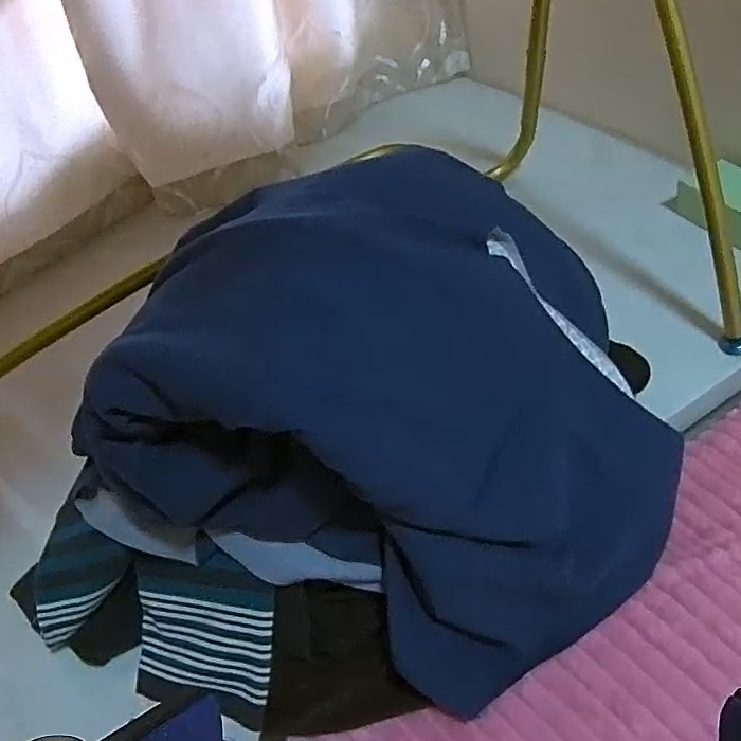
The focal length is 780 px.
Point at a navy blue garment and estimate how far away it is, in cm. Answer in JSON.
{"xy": [333, 372], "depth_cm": 41.5}
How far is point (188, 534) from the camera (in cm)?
50.0
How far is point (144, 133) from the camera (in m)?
0.912
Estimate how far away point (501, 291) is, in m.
0.482
